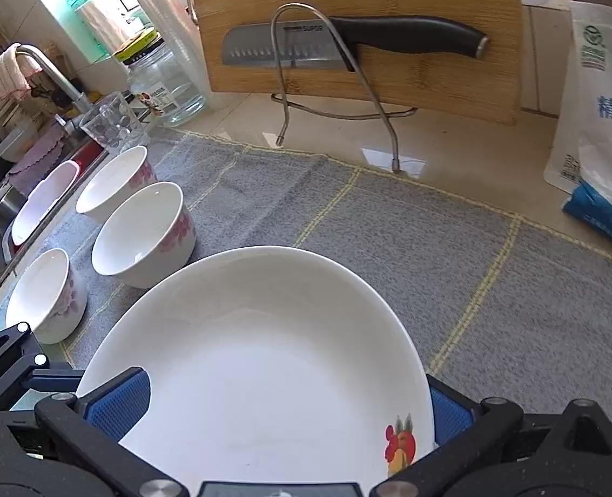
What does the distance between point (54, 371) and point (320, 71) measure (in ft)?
1.043

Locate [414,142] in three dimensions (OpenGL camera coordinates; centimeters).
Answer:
(10.0, 9.8, -35.4)

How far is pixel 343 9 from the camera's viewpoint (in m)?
0.291

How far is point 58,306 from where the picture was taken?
0.344m

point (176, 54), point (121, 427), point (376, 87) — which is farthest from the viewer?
point (176, 54)

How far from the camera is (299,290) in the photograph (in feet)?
0.552

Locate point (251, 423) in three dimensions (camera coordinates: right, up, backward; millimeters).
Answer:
(-23, -75, -160)

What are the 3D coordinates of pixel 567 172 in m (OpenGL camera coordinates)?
(0.204, 0.063, -0.262)

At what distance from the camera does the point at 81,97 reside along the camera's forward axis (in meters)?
0.757

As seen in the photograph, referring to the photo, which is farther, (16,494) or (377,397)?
(377,397)

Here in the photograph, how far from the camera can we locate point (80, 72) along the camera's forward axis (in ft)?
3.133

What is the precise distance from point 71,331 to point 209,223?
192 millimetres

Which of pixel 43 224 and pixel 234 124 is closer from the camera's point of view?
pixel 234 124

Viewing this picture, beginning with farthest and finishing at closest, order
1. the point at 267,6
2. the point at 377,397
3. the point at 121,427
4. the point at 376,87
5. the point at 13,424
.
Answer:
the point at 267,6 > the point at 376,87 > the point at 377,397 > the point at 121,427 > the point at 13,424

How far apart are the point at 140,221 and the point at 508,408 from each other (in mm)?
389

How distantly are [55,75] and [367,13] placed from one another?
0.751 meters

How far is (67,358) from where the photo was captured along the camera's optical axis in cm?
36.1

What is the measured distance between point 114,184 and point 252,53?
250 mm

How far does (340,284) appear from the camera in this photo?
0.510 ft

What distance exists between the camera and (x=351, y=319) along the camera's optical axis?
0.499 ft

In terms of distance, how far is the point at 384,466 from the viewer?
0.394 feet

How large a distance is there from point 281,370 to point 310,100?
387mm
